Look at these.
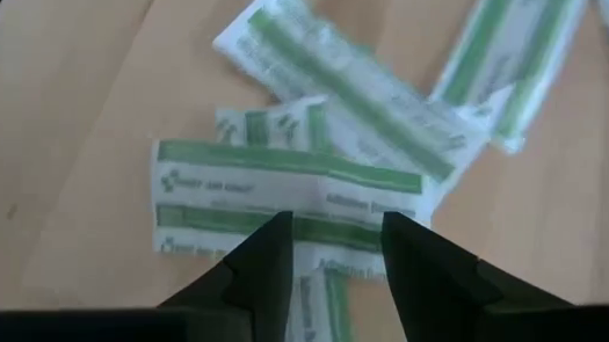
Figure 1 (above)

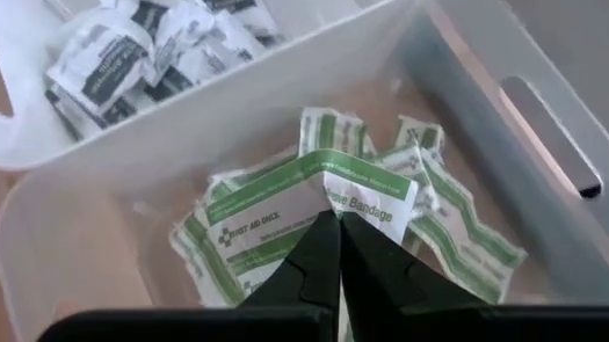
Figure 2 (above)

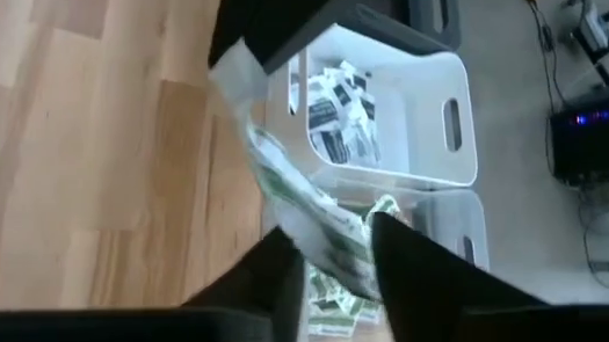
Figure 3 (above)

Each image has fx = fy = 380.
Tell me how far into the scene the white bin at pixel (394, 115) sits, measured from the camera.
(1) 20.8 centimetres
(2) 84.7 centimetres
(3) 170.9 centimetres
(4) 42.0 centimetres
(4) 42.0 centimetres
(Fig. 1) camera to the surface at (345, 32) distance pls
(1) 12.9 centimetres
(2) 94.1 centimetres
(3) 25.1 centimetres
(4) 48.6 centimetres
(1) 12.9 centimetres
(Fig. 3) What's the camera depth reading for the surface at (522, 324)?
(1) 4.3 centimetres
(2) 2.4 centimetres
(1) 4.3 centimetres
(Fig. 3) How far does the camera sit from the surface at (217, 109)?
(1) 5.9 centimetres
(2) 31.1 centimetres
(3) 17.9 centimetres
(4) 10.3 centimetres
(2) 31.1 centimetres
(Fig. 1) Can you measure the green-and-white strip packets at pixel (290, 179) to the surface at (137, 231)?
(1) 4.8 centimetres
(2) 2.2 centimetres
(1) 4.8 centimetres
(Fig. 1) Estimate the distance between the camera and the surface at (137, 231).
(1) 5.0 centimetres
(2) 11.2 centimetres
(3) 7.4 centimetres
(2) 11.2 centimetres
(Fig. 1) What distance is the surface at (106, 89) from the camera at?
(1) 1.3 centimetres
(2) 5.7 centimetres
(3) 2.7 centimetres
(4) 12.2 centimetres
(4) 12.2 centimetres
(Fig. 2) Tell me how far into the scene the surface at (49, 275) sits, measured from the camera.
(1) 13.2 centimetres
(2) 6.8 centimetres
(1) 13.2 centimetres
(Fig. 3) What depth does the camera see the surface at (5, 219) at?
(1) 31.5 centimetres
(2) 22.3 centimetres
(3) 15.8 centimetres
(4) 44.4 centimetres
(2) 22.3 centimetres
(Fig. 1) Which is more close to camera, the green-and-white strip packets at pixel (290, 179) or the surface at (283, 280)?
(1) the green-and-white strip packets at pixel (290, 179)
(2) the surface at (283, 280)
(2) the surface at (283, 280)
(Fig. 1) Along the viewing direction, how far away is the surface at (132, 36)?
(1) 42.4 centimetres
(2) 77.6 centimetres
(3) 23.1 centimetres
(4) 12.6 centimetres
(4) 12.6 centimetres
